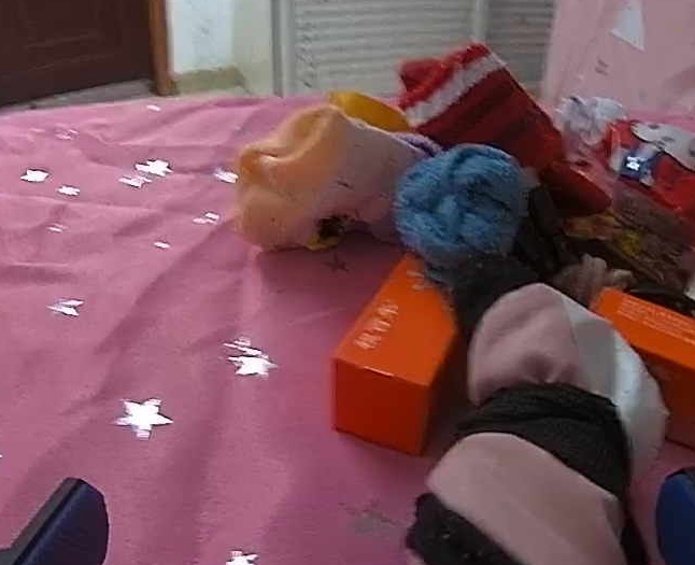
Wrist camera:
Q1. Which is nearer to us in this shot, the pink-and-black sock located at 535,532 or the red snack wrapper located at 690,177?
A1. Looks like the pink-and-black sock.

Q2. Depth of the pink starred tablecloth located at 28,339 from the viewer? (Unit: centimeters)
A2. About 18.5 centimeters from the camera.

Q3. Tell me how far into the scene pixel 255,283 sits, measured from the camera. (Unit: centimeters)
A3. Looks like 20.9 centimeters.

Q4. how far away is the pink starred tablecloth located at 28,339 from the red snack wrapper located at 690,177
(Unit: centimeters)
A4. About 21.1 centimeters, straight-line.

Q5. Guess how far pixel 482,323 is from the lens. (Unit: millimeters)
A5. Pixel 482,323 sits about 142 millimeters away.

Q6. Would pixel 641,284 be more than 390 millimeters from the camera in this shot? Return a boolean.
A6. false

